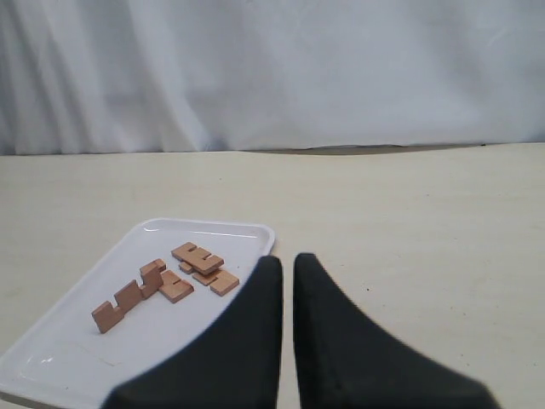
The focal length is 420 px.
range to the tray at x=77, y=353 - 0.386 metres
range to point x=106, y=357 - 0.379 metres
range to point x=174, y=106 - 0.748 metres
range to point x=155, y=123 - 0.782 metres
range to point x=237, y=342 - 0.072 metres
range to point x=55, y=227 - 0.592 metres
